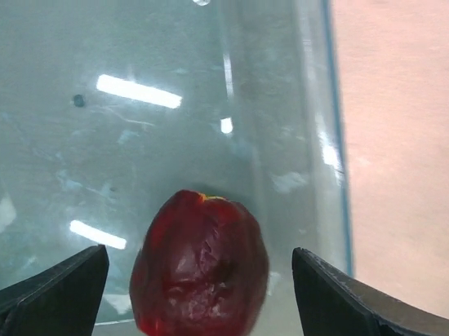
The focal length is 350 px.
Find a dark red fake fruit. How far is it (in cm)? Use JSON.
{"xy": [200, 272], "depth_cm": 17.1}
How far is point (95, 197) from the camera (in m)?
0.227
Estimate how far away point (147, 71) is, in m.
0.212
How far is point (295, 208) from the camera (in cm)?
23.0
